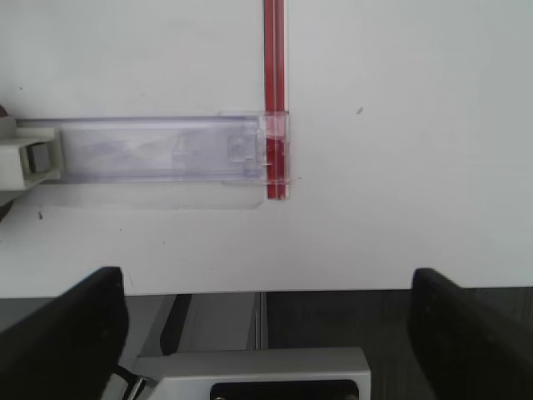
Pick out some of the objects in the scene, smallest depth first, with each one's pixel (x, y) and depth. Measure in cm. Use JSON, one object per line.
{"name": "white plastic device", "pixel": [29, 157], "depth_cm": 18.4}
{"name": "red strip", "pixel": [274, 60], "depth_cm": 20.5}

